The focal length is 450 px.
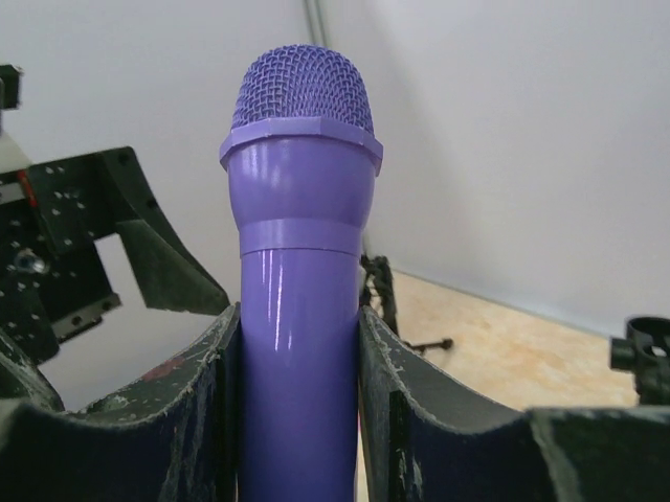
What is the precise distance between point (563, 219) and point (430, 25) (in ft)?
1.150

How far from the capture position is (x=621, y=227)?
597mm

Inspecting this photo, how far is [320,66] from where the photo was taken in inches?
5.05

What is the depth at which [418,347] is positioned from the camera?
68.7 cm

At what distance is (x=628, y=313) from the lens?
634mm

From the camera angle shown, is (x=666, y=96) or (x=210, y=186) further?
(x=210, y=186)

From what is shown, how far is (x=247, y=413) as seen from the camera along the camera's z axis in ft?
0.382

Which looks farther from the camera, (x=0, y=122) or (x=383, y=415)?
(x=0, y=122)

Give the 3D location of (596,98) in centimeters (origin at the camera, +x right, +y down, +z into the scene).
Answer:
(31.7, -18.5, 56.1)

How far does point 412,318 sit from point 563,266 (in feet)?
0.800

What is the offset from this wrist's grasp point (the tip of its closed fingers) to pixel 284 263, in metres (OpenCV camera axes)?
(-0.003, -0.018, -0.031)

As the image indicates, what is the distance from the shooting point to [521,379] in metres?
0.594

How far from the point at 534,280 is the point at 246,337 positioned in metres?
0.698

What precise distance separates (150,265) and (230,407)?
17.4cm

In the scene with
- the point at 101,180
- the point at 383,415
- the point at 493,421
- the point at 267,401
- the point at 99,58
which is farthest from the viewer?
the point at 99,58

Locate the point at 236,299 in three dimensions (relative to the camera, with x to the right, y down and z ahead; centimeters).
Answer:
(-19.6, 9.6, 88.7)

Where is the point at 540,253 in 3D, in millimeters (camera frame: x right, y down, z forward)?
(313, 4, 703)

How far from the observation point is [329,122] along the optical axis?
0.120m

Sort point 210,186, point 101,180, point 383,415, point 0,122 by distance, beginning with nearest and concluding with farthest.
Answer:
point 383,415
point 0,122
point 101,180
point 210,186

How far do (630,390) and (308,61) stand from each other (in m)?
0.589

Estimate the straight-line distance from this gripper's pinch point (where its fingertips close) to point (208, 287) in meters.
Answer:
0.105

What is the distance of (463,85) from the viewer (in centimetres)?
69.4

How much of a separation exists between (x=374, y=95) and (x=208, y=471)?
83.4 centimetres

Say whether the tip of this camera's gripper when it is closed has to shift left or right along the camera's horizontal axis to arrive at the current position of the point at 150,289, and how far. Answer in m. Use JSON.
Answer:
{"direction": "left", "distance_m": 0.101}

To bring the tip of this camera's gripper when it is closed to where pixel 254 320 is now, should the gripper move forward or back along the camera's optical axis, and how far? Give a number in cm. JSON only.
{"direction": "back", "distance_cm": 3.0}

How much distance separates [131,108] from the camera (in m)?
0.702

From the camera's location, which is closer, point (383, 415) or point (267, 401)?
point (383, 415)
